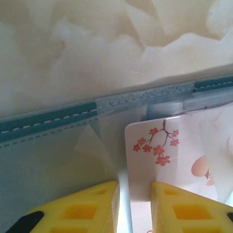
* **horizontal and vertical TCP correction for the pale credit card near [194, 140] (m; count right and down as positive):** 0.03, -0.02
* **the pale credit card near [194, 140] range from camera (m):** 0.09
